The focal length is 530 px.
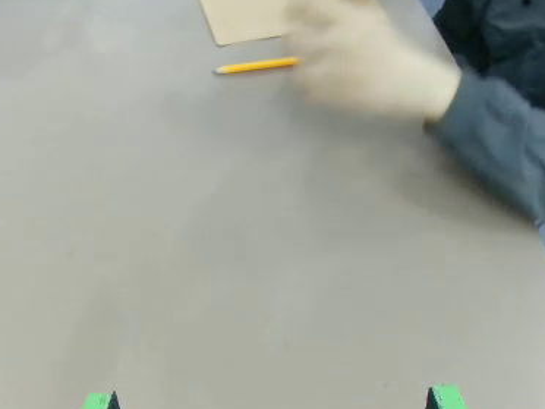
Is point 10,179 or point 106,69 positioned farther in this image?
point 106,69

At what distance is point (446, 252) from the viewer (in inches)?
18.42

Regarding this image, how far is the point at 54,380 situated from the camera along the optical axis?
0.386 meters

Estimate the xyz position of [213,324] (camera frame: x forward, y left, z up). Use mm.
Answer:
(420, 48, -96)

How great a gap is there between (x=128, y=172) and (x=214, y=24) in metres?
0.206

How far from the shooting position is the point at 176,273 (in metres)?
0.437

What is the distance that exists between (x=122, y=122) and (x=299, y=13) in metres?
0.240

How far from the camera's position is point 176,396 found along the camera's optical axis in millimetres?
390

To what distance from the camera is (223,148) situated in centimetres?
49.7

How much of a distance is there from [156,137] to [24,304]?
0.196 metres

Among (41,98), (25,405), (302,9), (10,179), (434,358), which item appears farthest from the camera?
(302,9)

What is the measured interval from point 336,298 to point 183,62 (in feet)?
0.954

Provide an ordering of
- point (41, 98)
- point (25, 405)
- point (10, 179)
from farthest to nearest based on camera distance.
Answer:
point (41, 98) → point (10, 179) → point (25, 405)

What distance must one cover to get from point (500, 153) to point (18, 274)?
43.1cm

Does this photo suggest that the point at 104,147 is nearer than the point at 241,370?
No

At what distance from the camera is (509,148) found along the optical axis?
0.432 meters

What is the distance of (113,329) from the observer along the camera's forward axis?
41.1 centimetres

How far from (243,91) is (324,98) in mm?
104

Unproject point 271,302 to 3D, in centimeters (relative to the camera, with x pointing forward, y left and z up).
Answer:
(43.3, 0.1, -8.0)

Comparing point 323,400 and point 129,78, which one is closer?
point 323,400

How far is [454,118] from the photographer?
0.437 metres

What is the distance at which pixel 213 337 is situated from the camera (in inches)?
16.33

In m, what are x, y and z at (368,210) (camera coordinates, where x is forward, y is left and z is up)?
(0.480, -0.087, -0.005)
